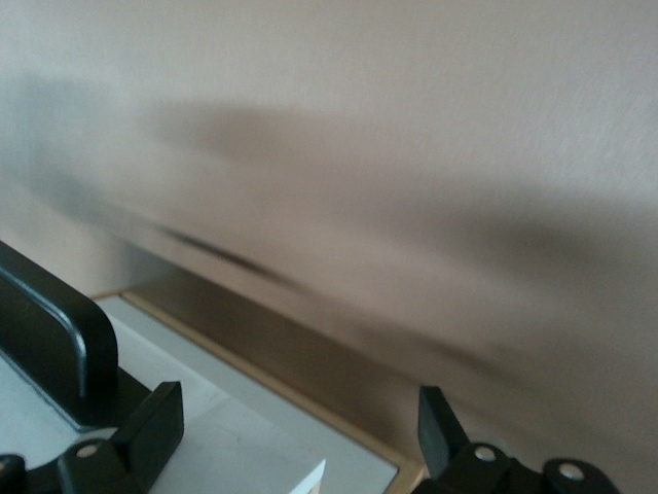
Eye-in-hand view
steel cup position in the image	steel cup not visible
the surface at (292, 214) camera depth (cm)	27.6
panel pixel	(205, 433)
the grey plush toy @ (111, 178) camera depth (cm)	no grey plush toy in view
